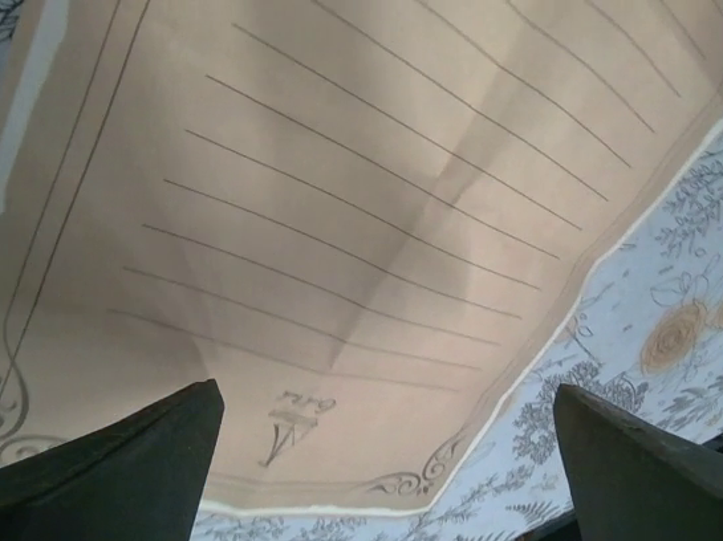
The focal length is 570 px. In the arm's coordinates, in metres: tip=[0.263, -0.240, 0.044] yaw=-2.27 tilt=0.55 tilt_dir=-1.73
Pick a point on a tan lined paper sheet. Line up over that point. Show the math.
Tan lined paper sheet: pixel (329, 184)
Spot straight below the gripper: (337, 333)
Gap right in the picture ≈ 0.001 m
Gap up in the picture ≈ 0.047 m
Picture right, in the arm's axes = (cos(yaw), sin(yaw)) = (cos(-2.27), sin(-2.27)) = (-0.644, -0.765)
Picture up, in the arm's axes = (-sin(yaw), cos(yaw)) = (0.765, -0.644)
Move = gap right * picture right + gap up * picture up = 0.001 * (-0.644, -0.765) + 0.047 * (0.765, -0.644) = (0.035, -0.031) m
Target = tip + move = (0.263, -0.240) + (0.035, -0.031) = (0.298, -0.271) m
Distance to move = sqrt(0.035^2 + (-0.031)^2) = 0.047 m
Lined up before the move (within 0.02 m)? 0.047 >= 0.02, so no
